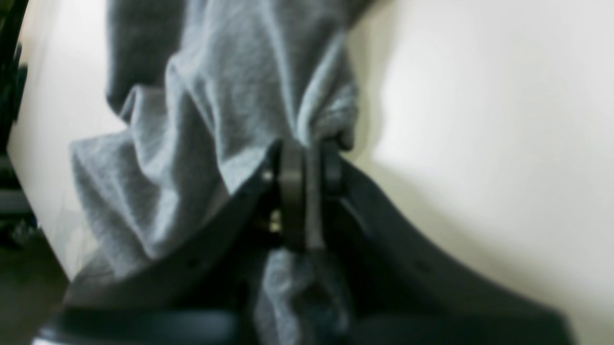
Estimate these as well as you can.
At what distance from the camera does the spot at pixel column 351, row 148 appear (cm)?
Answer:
11.7 cm
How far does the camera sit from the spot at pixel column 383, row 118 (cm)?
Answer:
11.8 cm
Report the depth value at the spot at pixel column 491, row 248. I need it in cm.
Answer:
9.5 cm
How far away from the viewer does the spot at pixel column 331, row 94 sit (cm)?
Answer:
11.5 cm
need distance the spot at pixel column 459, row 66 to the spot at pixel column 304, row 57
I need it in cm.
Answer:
6.3 cm
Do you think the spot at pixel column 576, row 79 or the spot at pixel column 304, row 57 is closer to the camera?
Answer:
the spot at pixel column 576, row 79
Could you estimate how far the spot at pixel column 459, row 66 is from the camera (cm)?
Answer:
10.2 cm
